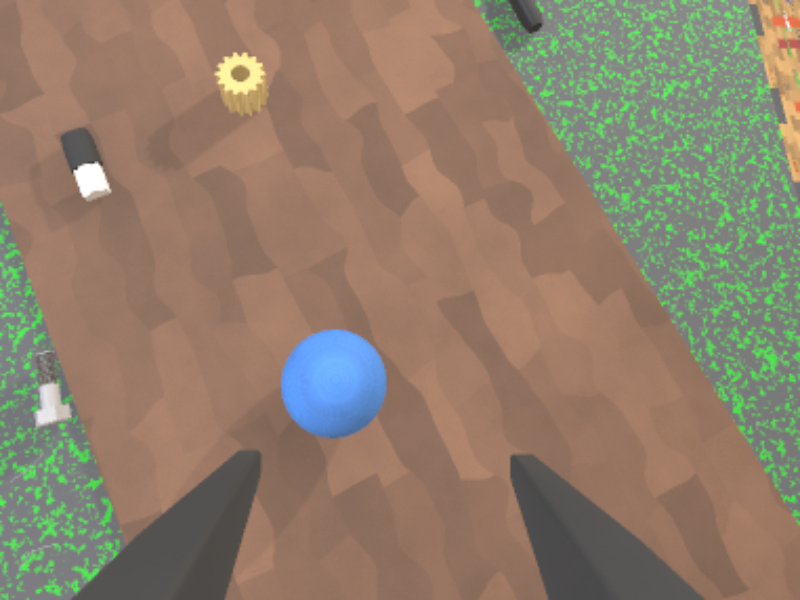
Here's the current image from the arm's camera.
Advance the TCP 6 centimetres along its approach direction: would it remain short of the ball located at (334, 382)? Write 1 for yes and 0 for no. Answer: 1
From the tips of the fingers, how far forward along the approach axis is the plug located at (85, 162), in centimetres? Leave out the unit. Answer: 15.7
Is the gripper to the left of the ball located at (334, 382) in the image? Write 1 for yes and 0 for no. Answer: 0
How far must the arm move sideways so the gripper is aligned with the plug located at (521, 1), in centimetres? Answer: right: 8.3
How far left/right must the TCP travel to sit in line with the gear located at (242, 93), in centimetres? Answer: left: 7.0
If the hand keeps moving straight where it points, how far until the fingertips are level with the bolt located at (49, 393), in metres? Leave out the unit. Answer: 0.116
